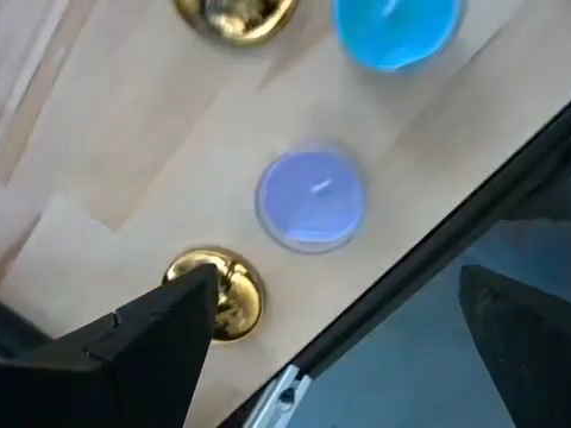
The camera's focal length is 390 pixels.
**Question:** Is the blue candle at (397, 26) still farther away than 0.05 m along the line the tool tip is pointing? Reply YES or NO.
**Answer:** YES

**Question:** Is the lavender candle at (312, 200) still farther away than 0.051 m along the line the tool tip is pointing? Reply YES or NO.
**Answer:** YES

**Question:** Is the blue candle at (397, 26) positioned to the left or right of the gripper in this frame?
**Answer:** right

